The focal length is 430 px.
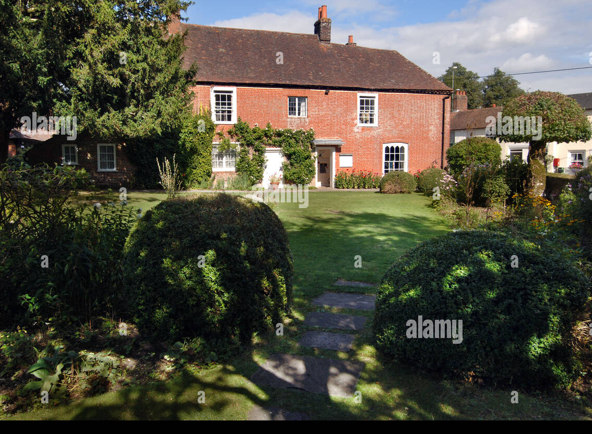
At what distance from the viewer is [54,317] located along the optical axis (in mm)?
4472

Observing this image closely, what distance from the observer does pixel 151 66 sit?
16.5 metres

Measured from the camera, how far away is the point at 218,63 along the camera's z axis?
79.2 ft

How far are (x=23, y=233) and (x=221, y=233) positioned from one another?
2245 mm

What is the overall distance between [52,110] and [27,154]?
10.8 meters

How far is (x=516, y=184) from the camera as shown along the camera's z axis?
15114 millimetres

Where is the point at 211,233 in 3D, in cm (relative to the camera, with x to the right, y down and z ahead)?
(-90, 18, 452)

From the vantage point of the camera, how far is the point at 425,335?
3.87 metres

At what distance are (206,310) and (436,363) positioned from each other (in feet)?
7.35

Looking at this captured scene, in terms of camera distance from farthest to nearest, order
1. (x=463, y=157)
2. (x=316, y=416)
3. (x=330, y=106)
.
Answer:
(x=330, y=106), (x=463, y=157), (x=316, y=416)

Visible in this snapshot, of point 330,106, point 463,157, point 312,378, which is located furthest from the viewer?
point 330,106

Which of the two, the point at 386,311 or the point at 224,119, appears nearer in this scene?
the point at 386,311

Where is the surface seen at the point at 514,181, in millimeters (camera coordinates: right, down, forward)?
(7643, -1253, 15215)

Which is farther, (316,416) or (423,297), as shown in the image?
(423,297)

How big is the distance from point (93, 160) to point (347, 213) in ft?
49.2

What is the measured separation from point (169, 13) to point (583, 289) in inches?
684

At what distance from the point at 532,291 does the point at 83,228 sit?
4.82 m

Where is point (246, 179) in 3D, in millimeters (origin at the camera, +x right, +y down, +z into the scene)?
(-2593, -1956, 22208)

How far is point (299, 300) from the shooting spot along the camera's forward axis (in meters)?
6.06

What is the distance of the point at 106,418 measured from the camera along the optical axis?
10.7ft

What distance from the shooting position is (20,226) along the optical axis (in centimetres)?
476

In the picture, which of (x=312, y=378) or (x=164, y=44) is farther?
(x=164, y=44)

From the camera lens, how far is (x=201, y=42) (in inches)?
979
